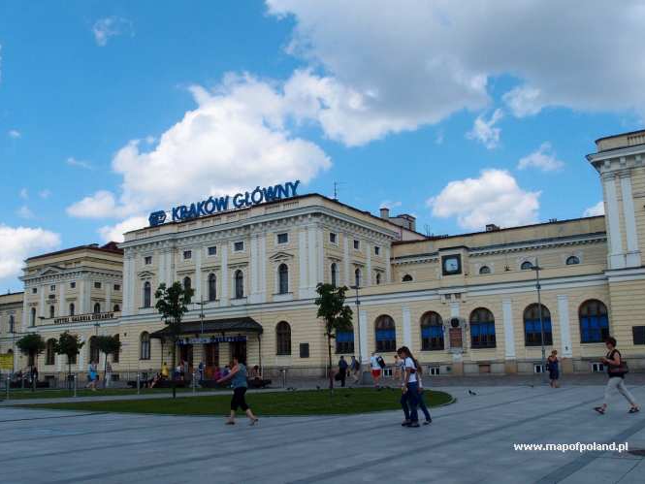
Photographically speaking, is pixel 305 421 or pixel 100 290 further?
pixel 100 290

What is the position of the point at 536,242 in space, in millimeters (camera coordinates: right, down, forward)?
(18312, 84, 55413)

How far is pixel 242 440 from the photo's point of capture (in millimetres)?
14384

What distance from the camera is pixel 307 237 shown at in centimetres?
5368

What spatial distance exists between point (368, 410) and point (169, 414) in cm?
666

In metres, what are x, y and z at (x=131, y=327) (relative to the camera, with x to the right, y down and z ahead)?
(-19.21, 8.58, 65.05)

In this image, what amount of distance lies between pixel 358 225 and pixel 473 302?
15.4 metres

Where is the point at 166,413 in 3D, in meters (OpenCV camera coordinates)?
(-5.29, 5.81, 21.90)

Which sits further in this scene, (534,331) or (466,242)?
(466,242)

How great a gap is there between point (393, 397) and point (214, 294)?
3650 cm

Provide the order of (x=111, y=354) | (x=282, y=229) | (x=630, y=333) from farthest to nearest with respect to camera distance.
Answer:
(x=111, y=354)
(x=282, y=229)
(x=630, y=333)

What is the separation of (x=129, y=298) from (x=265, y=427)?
52296mm

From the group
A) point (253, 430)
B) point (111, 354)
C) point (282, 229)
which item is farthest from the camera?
point (111, 354)

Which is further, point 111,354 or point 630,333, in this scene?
point 111,354

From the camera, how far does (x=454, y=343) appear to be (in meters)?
46.7

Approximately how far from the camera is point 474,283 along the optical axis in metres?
46.6

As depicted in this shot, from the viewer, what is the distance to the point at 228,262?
2322 inches

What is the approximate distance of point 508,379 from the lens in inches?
1528

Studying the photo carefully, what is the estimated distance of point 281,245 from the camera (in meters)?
55.4

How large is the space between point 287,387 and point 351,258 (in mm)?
19264

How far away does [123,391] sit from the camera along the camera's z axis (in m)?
41.0

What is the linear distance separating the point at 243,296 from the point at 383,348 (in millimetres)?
14298

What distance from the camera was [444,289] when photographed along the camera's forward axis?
47691mm
